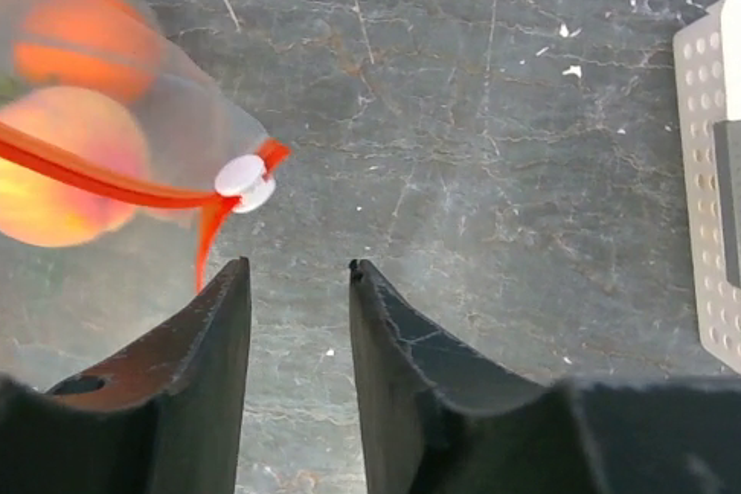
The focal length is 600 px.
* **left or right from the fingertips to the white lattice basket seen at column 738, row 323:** right
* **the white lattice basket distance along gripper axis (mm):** 61
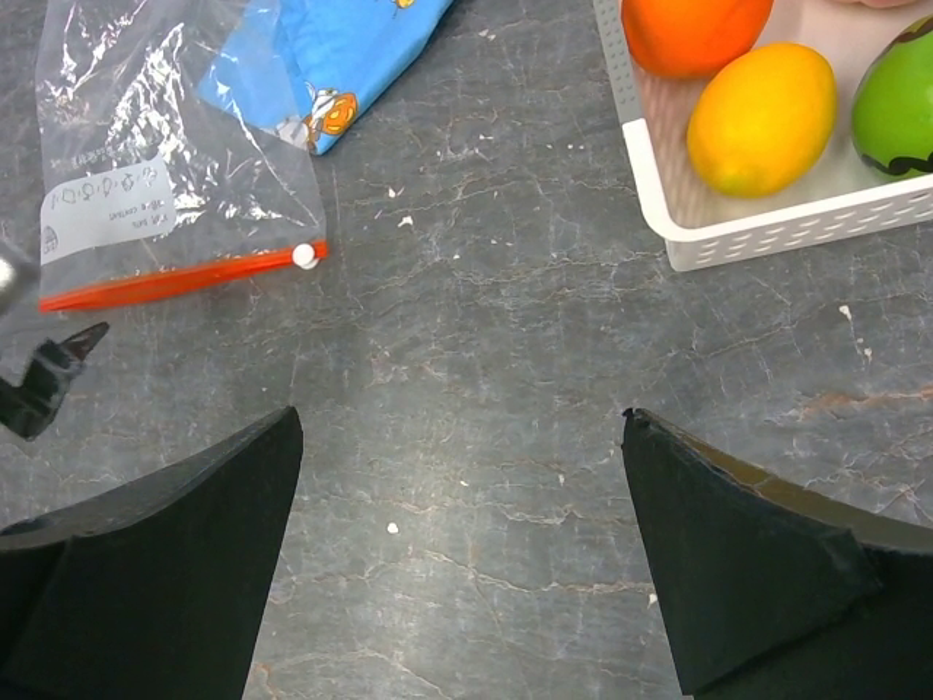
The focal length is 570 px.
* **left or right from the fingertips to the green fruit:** right
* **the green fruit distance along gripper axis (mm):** 160
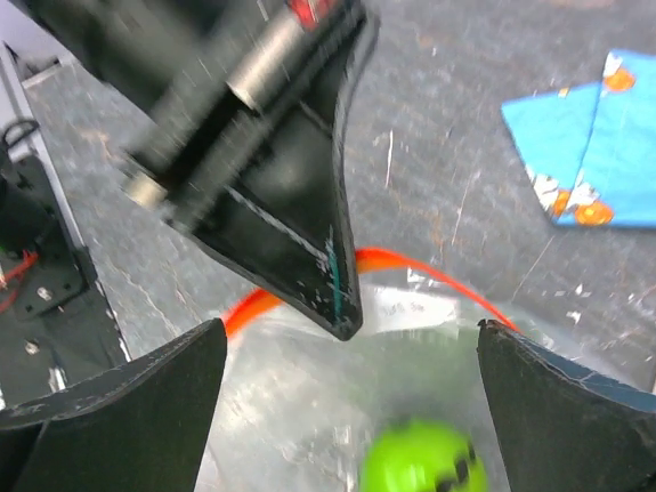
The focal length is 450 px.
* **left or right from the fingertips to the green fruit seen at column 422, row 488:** right
